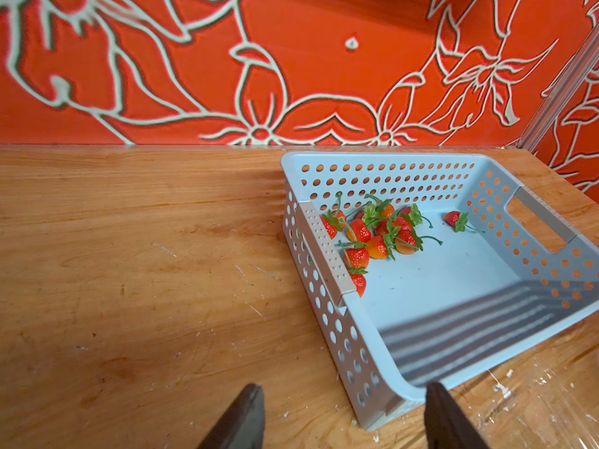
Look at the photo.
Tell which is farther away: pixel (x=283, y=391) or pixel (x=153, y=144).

pixel (x=153, y=144)

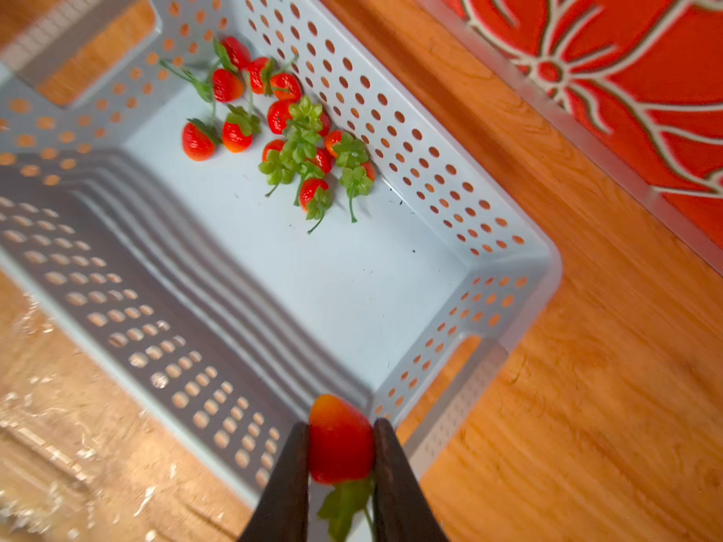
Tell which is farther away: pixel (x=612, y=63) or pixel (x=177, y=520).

pixel (x=612, y=63)

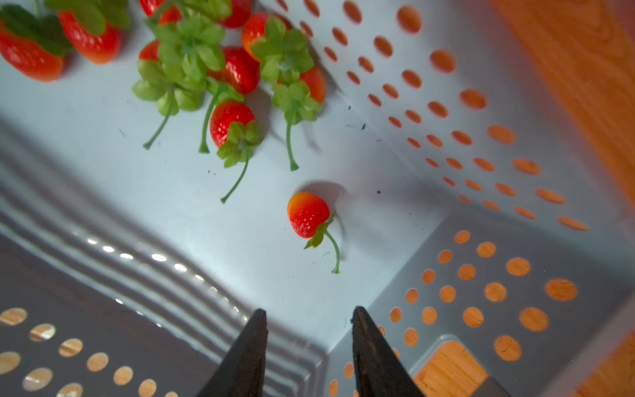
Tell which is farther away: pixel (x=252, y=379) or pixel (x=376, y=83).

pixel (x=376, y=83)

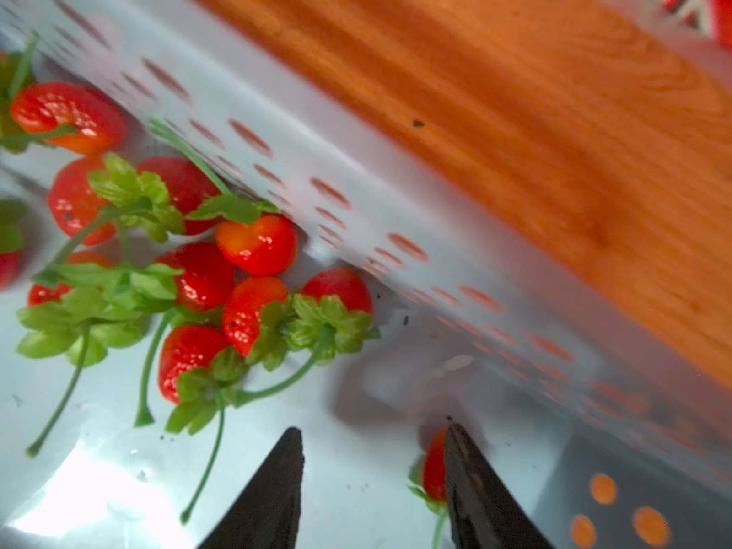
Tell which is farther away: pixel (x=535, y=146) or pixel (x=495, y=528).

pixel (x=535, y=146)

